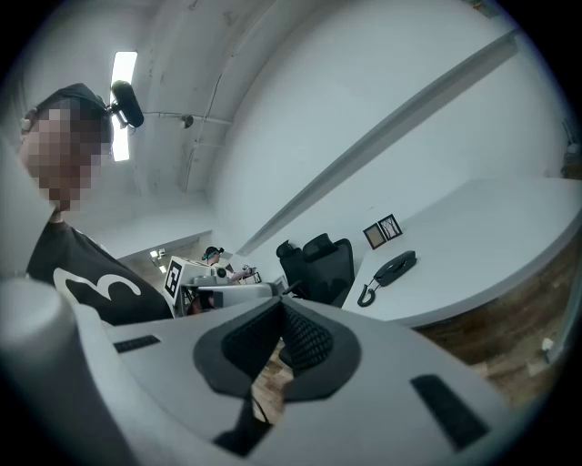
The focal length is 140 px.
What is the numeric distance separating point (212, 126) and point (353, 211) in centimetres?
209.6

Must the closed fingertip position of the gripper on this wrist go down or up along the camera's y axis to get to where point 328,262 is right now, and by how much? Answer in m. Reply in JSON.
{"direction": "down", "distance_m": 0.190}

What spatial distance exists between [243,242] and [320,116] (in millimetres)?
1922

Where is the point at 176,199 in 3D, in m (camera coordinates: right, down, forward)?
(-2.143, -0.603, 2.156)

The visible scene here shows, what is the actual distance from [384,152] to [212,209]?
9.391 feet

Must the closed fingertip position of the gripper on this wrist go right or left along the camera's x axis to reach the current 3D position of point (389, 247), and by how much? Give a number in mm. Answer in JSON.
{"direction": "right", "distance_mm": 594}

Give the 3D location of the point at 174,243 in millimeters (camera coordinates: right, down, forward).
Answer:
(-1979, 204, 1953)

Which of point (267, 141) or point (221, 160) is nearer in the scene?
point (267, 141)

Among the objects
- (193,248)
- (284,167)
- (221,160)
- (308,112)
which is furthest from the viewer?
(193,248)

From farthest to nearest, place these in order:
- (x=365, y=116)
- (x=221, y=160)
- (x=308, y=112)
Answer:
(x=221, y=160) > (x=308, y=112) > (x=365, y=116)

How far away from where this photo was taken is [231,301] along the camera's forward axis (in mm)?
153

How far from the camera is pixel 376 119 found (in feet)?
2.42

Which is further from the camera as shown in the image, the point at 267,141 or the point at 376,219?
the point at 267,141

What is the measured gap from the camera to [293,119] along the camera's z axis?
1.10 metres

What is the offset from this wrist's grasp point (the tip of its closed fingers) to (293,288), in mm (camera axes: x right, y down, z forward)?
(39, 479, 1114)

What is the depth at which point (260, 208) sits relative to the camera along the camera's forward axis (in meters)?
1.68

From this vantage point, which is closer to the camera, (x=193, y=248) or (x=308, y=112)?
(x=308, y=112)

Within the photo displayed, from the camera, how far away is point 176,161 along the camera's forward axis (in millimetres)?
1769

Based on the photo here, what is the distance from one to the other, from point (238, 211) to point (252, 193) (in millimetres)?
446

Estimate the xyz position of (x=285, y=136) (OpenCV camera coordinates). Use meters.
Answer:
(-0.038, -0.934, 1.206)

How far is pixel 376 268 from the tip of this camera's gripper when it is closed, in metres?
0.67

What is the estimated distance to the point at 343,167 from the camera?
3.644 ft

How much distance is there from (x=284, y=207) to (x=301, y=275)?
0.78m

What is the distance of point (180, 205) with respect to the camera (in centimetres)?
217.8

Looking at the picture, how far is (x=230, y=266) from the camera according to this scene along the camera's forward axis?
2721 mm

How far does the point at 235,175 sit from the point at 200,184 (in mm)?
1181

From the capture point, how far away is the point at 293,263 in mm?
1609
